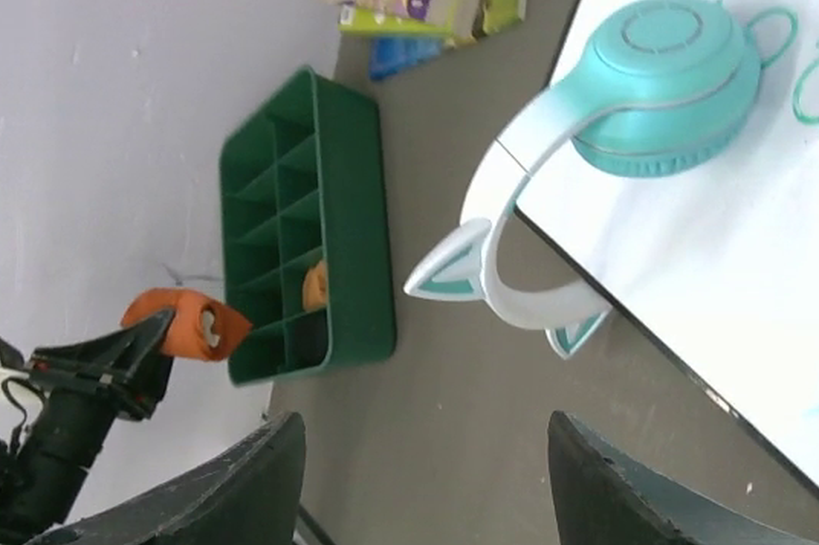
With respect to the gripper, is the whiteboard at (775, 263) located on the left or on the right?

right

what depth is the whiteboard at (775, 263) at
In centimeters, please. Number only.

29.1

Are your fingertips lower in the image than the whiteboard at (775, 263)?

yes

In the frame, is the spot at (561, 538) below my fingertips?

yes

